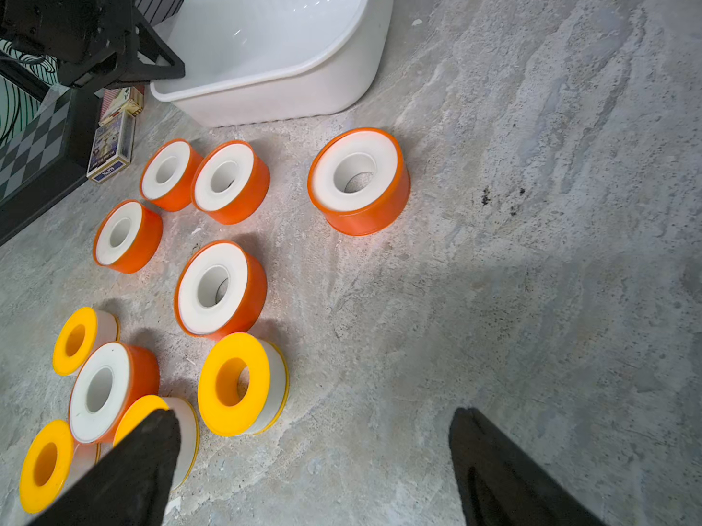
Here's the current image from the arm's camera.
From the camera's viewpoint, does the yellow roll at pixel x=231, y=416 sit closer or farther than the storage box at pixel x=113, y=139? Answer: closer
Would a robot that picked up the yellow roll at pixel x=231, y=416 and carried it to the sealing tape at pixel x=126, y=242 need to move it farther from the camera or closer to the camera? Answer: farther
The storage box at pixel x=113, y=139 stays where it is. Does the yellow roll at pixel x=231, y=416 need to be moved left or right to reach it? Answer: left
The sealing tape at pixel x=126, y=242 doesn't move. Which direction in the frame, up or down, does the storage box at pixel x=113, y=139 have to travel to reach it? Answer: down
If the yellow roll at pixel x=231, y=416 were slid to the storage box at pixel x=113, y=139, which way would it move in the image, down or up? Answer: up
